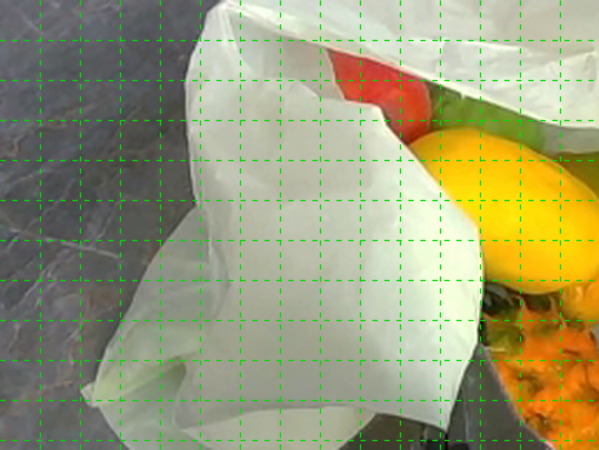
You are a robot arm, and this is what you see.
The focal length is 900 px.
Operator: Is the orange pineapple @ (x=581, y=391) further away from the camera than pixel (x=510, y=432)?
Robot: Yes
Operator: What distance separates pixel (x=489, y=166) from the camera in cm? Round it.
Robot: 35 centimeters
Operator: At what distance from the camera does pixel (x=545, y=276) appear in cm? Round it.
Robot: 36 centimeters
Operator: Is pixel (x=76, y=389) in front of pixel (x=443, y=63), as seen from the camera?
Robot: No
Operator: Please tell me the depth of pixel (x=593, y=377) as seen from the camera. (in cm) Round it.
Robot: 36 centimeters
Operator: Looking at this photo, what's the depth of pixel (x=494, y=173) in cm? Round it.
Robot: 35 centimeters
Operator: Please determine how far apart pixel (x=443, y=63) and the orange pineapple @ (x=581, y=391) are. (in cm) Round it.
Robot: 20 centimeters
